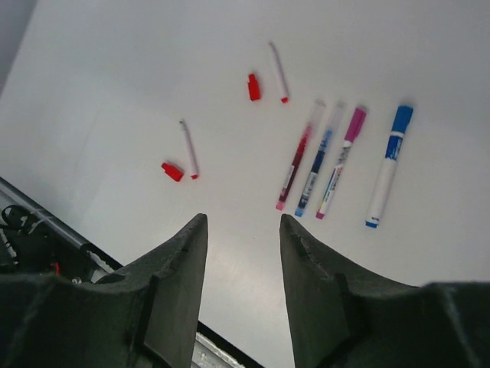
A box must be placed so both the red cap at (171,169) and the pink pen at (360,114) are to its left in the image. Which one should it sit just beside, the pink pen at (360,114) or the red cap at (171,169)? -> the pink pen
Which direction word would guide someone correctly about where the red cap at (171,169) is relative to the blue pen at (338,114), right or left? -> left
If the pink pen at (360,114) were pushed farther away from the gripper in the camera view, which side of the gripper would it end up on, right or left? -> right
